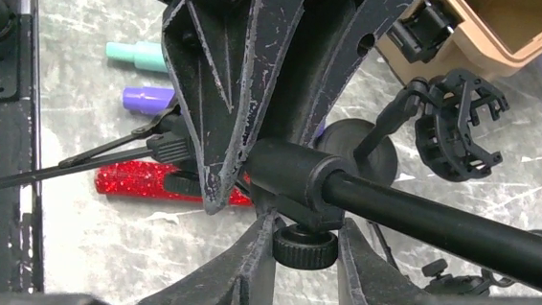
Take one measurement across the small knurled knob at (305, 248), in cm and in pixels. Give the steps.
Real size ≈ 1.3 cm
Opposite edges: (305, 226), (305, 269)
Size in pixels = 269 - 226 = 43 px
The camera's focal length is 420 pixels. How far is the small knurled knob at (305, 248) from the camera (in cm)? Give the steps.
Depth = focal length * real size / size in pixels = 420 * 1.3 / 43 = 12.7 cm
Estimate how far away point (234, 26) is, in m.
0.160
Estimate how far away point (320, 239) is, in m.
0.131
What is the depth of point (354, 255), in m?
0.103
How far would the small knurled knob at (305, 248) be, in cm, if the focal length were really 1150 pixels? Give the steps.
Depth = focal length * real size / size in pixels = 1150 * 1.3 / 43 = 34.8 cm
